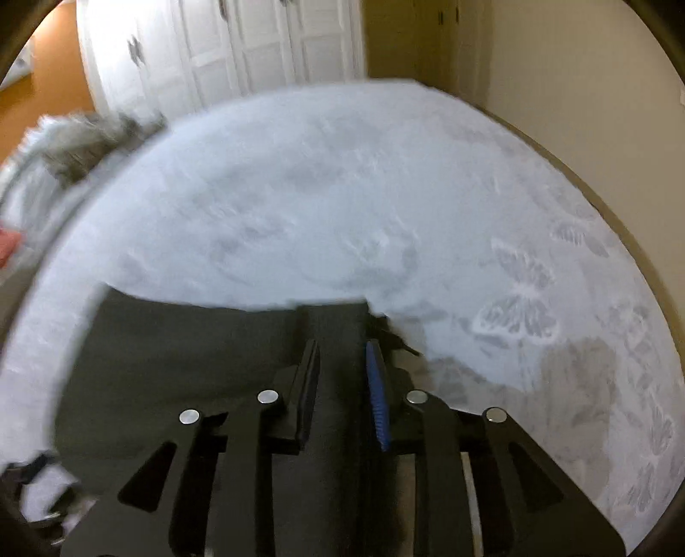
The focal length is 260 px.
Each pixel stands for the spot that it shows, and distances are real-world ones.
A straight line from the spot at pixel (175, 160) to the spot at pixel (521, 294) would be 0.799 m long.
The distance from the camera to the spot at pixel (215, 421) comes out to 0.068 m.
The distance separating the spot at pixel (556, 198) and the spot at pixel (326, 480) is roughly 0.450 m.
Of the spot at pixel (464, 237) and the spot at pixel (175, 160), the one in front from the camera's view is the spot at pixel (464, 237).
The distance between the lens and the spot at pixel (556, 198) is 0.295 m.
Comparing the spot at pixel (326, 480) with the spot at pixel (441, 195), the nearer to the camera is the spot at pixel (326, 480).
